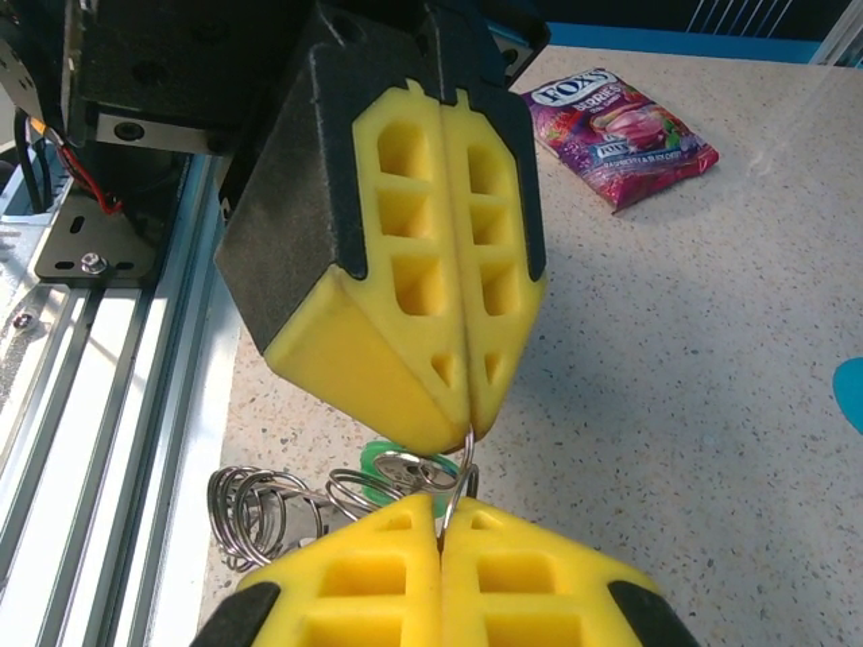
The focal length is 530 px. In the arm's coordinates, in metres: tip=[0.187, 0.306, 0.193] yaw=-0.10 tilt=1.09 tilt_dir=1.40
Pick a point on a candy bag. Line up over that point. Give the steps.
Candy bag: pixel (622, 142)
Going straight down, the gripper lands at: (385, 638)
Gap right in the image ~ 0.174 m
Gap up in the image ~ 0.349 m
Image right, in the arm's axes = (cos(yaw), sin(yaw)) = (cos(-0.10), sin(-0.10)) = (0.995, -0.100)
Image up, in the arm's axes = (-sin(yaw), cos(yaw)) = (0.100, 0.995)
Move = gap right * image right + gap up * image up = 0.174 * (0.995, -0.100) + 0.349 * (0.100, 0.995) = (0.208, 0.330) m
Goal = tip + move = (0.187, 0.306) + (0.208, 0.330) = (0.395, 0.636) m
Distance to move = sqrt(0.208**2 + 0.330**2) = 0.390 m
Lined up to begin with (within 0.02 m)? 0.390 >= 0.02, so no
